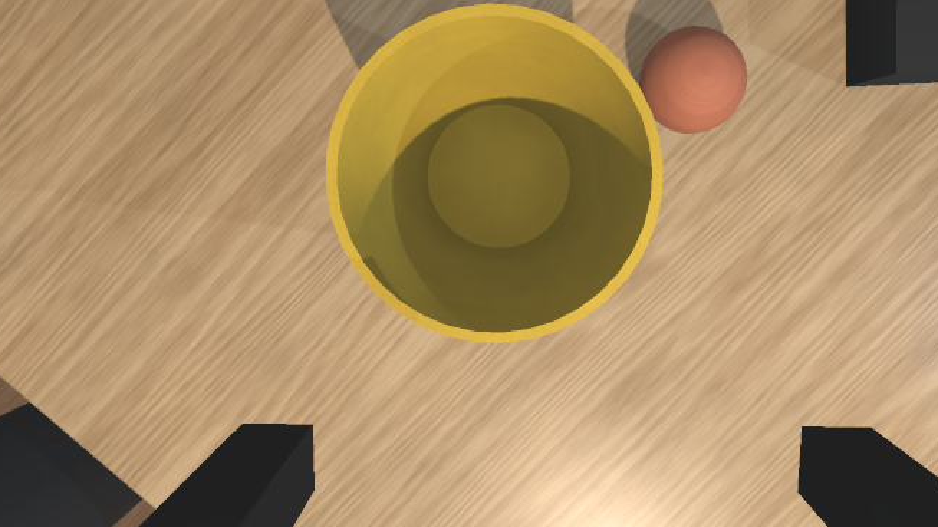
Along the approach vector, what's the offset from the TCP to the spot at (364,478)? Reply in plain English.
Answer: The gripper's remaining advance to be level with the spot at (364,478) is 16.2 centimetres.
how far to strafe and how far to raise or lower to aim at the ball at (693,79)
Reply in plain English.
Answer: You point straight at the ball at (693,79) after moving 5.6 centimetres to the right and 8.5 centimetres up.
Is the cube at (925,22) positioned less than 40 centimetres from the arm's fingertips?
Answer: Yes
How far left/right must the TCP travel to sit in line with the spot at (178,388)? Reply in plain English.
Answer: The left-right offset of the spot at (178,388) with respect to the end effector is 14.8 centimetres to the left.
Please give the horizontal and the vertical move that line up the jaws with the cup at (494,173). Reply in plain English.
Answer: For the TCP to aim directly at the cup at (494,173), the required in-plane correction is 1.5 centimetres to the left and 5.2 centimetres up.
In the wrist camera image, what side-to-side and up-down translation aligns the tool tip with the spot at (364,478)? Reply in plain English.
Answer: The alignment correction needed for the spot at (364,478) in the gripper frame is 7.2 centimetres to the left and 7.8 centimetres down.
After a 25 centimetres push forward along its pointing axis, is the end effector still shy of the ball at (693,79)?
Answer: No
